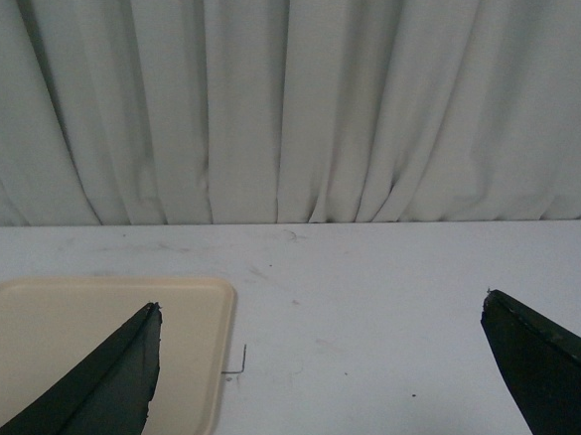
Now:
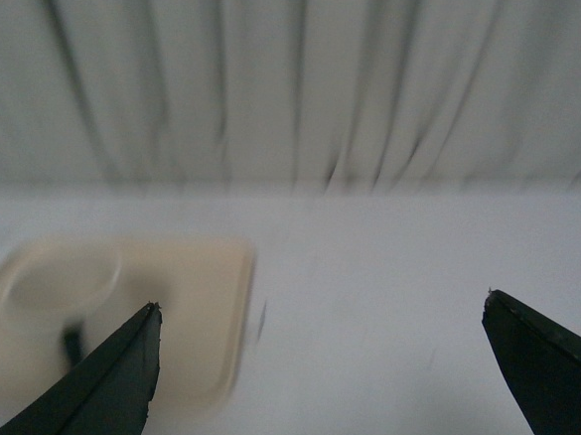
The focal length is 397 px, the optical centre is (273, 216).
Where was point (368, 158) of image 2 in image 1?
[347, 197]
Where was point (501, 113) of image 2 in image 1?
[469, 154]
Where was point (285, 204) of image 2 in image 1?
[266, 242]
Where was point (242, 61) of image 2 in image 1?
[224, 104]
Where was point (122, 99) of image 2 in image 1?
[105, 140]
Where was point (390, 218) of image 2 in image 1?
[370, 255]
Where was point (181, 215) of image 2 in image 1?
[161, 254]
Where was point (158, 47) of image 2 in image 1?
[142, 90]
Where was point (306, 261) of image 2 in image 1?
[288, 299]
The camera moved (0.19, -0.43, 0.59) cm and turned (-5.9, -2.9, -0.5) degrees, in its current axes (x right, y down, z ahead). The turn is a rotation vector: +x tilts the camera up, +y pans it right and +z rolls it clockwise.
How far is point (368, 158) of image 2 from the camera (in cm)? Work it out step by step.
Match in image 1: (347, 197)
Lens distortion: small
Corrected for the turn = (347, 197) rotated by (5.9, 2.9, 0.5) degrees = (369, 156)
Disparity in y = 156 - 158 = -2 px, too small to triangulate
Depth by eye ~ 57.7 cm
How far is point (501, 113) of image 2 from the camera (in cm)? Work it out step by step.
Match in image 1: (469, 154)
Lens distortion: small
Corrected for the turn = (469, 154) rotated by (5.9, 2.9, 0.5) degrees = (500, 111)
Disparity in y = 111 - 113 = -2 px, too small to triangulate
Depth by eye ~ 52.0 cm
